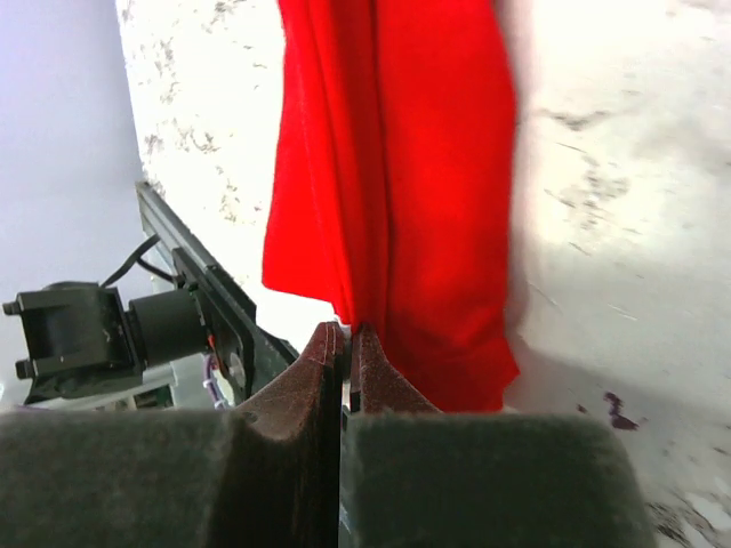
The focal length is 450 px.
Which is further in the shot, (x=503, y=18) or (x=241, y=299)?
(x=241, y=299)

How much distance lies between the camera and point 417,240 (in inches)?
5.29

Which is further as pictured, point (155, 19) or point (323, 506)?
point (155, 19)

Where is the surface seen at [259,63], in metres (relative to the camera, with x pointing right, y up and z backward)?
(-0.056, 0.109, -0.227)

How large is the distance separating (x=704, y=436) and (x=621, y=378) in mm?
19

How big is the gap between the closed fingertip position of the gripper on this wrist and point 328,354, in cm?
3.8

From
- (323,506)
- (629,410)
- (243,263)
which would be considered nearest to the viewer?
(323,506)

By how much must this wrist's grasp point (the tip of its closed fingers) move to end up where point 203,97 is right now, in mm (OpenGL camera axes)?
(-109, 144, -160)

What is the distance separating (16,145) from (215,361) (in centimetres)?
35.7

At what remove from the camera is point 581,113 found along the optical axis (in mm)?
101

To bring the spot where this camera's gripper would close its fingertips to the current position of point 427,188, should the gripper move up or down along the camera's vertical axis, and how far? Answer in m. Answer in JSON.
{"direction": "up", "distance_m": 0.045}

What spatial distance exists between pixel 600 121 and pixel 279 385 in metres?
0.090

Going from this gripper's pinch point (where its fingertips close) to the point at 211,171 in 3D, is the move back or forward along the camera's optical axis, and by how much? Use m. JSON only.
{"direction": "forward", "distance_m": 0.183}

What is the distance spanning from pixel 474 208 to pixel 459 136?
0.065 ft

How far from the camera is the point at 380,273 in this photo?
13.7 centimetres

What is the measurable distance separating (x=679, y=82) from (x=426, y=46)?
61mm

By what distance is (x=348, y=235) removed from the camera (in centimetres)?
13.1

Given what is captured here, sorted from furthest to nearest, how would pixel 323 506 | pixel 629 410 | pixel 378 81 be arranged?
pixel 378 81
pixel 629 410
pixel 323 506

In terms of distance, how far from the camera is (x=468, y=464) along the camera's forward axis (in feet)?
0.101

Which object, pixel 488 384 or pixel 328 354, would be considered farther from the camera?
pixel 488 384

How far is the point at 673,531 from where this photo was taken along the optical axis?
105 mm

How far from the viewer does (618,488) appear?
0.030 metres

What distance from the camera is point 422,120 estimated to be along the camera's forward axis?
0.125 m

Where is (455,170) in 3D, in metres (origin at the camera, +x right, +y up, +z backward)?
(0.024, 0.029, -0.123)

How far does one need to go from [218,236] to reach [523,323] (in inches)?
11.10

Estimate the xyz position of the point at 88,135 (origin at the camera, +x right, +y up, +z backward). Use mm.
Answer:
(-350, 177, -553)

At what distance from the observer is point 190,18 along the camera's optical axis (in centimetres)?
29.6
